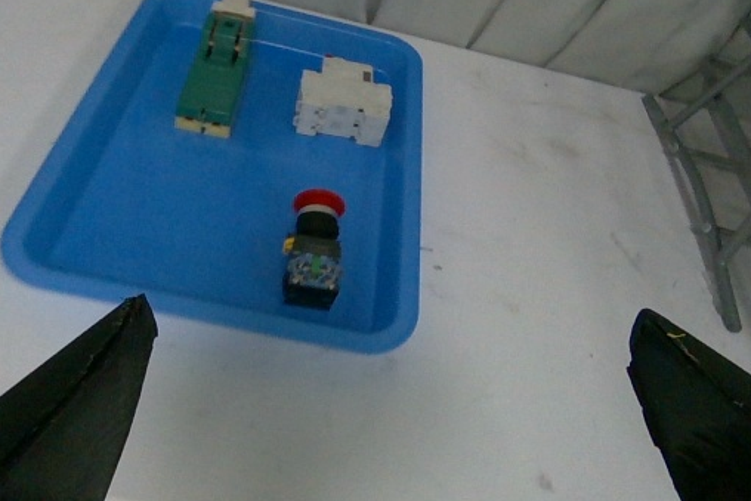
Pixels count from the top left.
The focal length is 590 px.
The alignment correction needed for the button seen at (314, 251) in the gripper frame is 18 millimetres left and 163 millimetres down.
